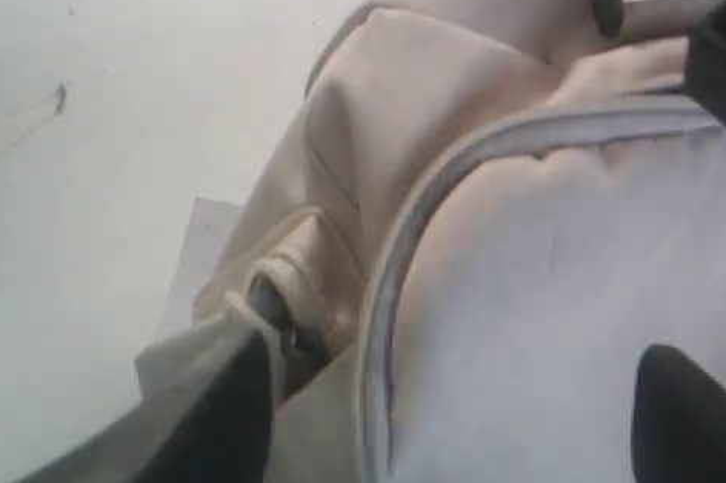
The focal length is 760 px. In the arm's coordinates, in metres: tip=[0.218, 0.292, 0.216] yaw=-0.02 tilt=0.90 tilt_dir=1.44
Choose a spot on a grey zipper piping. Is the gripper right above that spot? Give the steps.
Grey zipper piping: pixel (380, 302)
Spot straight below the gripper: (420, 454)
Offset right in the image ≈ -0.012 m
Offset up in the image ≈ 0.027 m
Image right, in the arm's axes = (cos(yaw), sin(yaw)) = (cos(-0.02), sin(-0.02)) = (1.000, -0.020)
Image up, in the arm's axes = (-sin(yaw), cos(yaw)) = (0.020, 1.000)
Move = offset right × image right + offset up × image up = -0.012 × (1.000, -0.020) + 0.027 × (0.020, 1.000) = (-0.011, 0.027) m
New position = tip + move = (0.218, 0.292) + (-0.011, 0.027) = (0.207, 0.319) m
Distance to move = √((-0.011)² + 0.027²) = 0.029 m
Lined up (within 0.02 m)? 0.029 ≥ 0.02, so no
